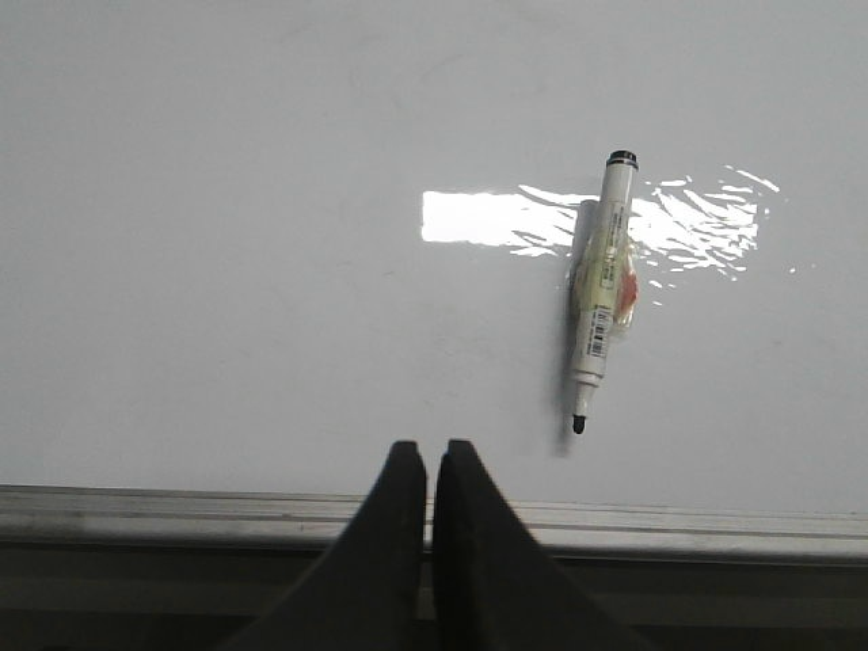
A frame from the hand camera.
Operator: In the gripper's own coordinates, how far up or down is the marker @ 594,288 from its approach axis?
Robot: down: 3.7 centimeters
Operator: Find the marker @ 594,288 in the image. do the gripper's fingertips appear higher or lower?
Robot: lower
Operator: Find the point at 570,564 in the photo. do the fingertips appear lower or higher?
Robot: higher
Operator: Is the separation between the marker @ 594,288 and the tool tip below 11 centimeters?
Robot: no
